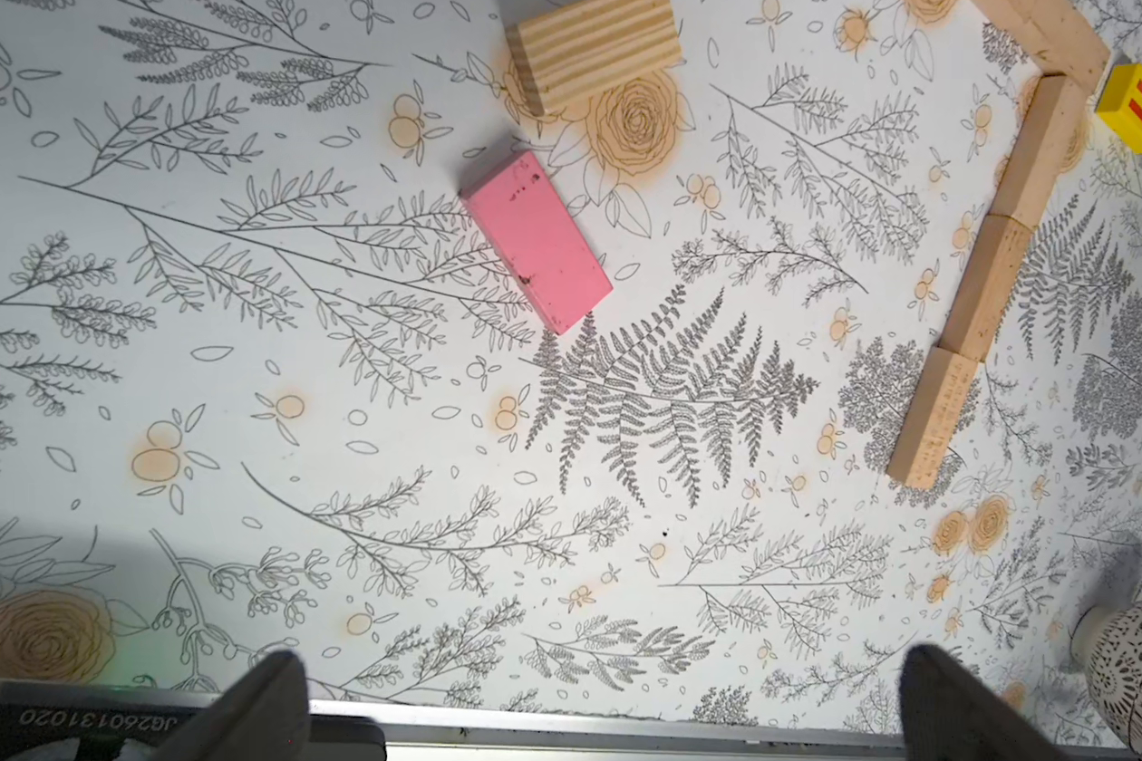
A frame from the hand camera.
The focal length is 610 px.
Prompt: Estimate the physical length of the ridged wooden block at [583, 47] from the picture. Reply in plain English.
Response: close to 6.2 cm

Prompt: What depth would a depth sensor at the camera report for the ridged wooden block at [583, 47]? Reply in plain English.
Response: I'd estimate 21.3 cm.

Prompt: From the image, estimate how long the pink block at [523, 216] really is. Reply in plain English.
Response: My estimate is 5.9 cm.

Prompt: Quick check: the pink block at [523, 216] wider than 5 cm?
Response: no

